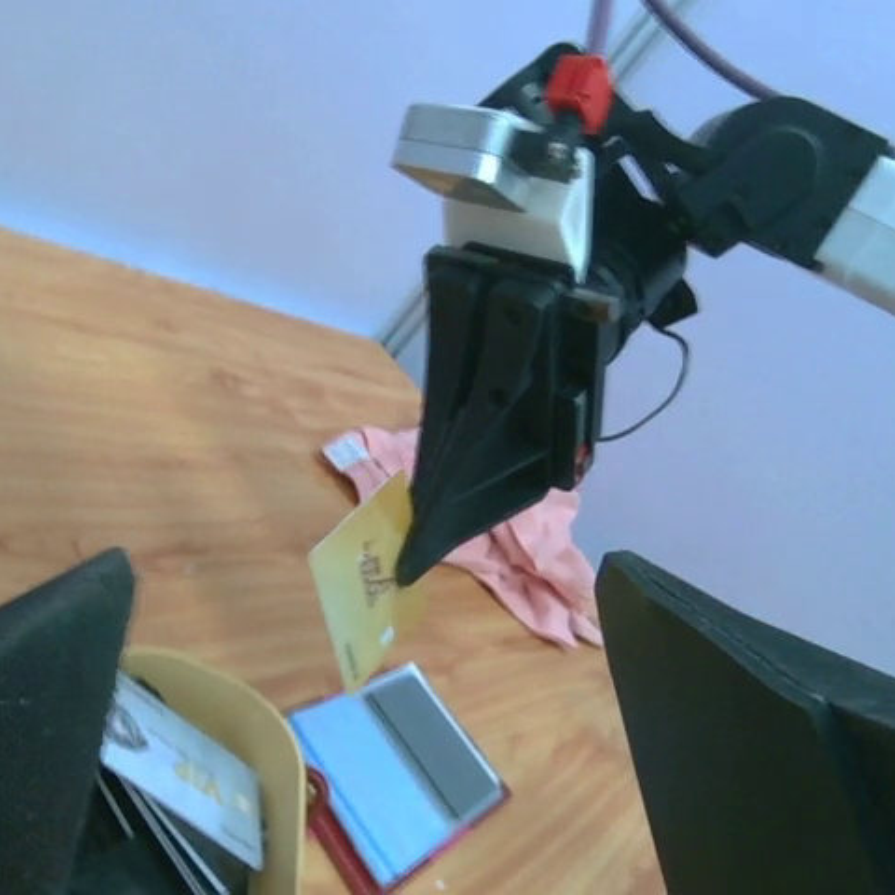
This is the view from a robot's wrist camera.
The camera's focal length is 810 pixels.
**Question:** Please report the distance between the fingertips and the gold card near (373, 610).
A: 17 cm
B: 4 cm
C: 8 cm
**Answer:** A

